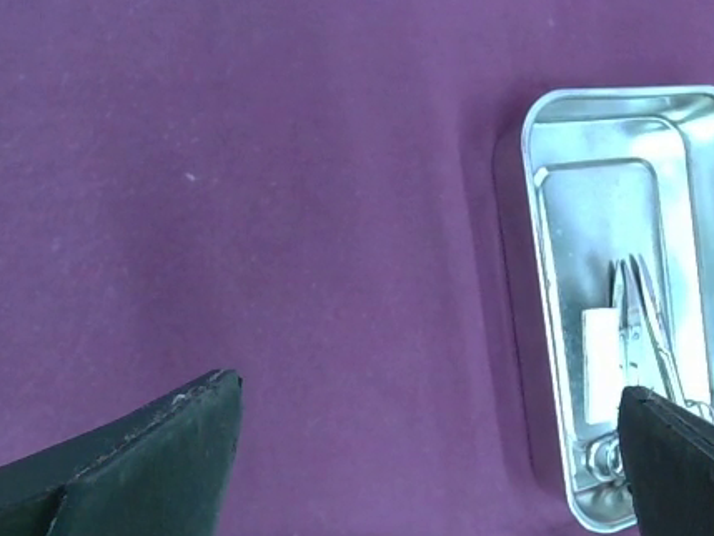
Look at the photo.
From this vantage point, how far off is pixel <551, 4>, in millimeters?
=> 383
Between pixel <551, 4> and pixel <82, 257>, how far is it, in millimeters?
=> 292
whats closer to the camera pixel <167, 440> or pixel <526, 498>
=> pixel <167, 440>
